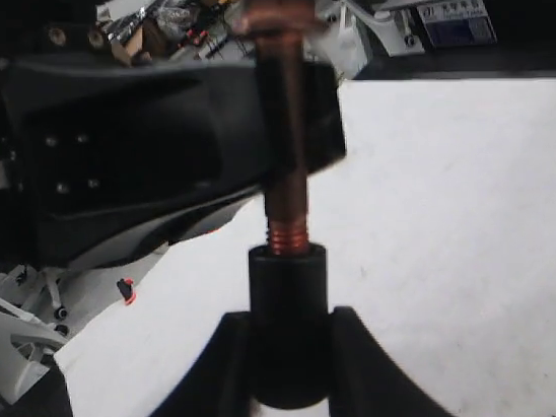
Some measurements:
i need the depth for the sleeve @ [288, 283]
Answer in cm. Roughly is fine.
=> Somewhere near 11cm.
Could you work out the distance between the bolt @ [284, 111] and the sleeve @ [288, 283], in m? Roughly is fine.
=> That's roughly 0.04m.
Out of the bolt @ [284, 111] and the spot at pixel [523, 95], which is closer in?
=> Looks like the bolt @ [284, 111].
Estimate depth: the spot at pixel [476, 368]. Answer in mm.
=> About 345mm.
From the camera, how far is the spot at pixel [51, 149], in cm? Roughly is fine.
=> 13cm or so.
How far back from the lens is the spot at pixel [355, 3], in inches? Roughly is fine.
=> Roughly 52in from the viewpoint.
